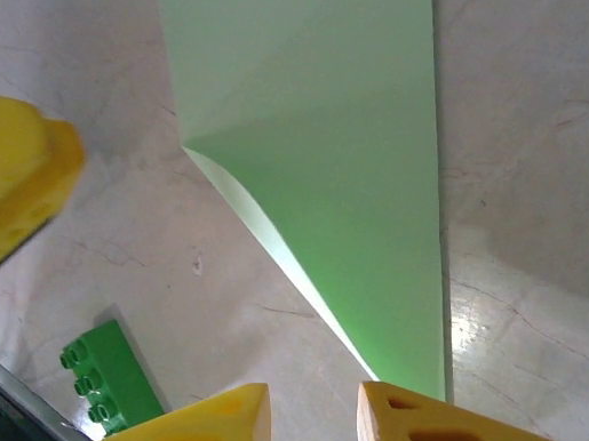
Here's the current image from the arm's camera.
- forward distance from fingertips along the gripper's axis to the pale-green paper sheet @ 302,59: 7 centimetres.
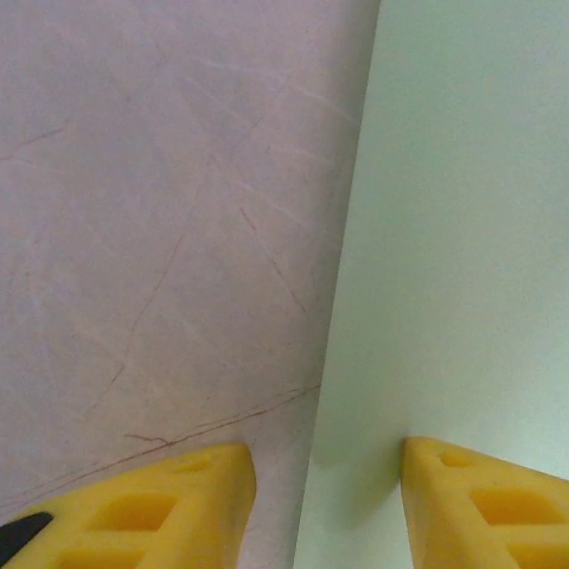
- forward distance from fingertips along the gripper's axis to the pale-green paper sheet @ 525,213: 2 centimetres.
